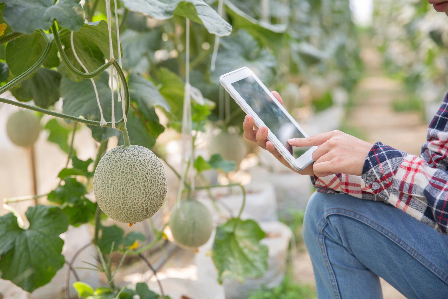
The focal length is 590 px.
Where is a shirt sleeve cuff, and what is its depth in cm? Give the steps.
Pixel: (380, 170)
Edge pixels: (370, 198), (388, 146)
Size in pixels = √((388 − 370)² + (198 − 146)²) = 55 px
Physical size ≈ 8.8 cm
Depth = focal length × physical size / size in pixels = 590 × 8.8 / 55 = 94.4 cm
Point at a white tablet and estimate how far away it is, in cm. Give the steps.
Pixel: (268, 114)
Edge pixels: (232, 72), (309, 164)
Size in pixels = √((309 − 232)² + (164 − 72)²) = 120 px
Physical size ≈ 22.2 cm
Depth = focal length × physical size / size in pixels = 590 × 22.2 / 120 = 109.2 cm
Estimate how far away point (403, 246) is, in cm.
101.0
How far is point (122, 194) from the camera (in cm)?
84.7
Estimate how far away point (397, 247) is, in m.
1.016
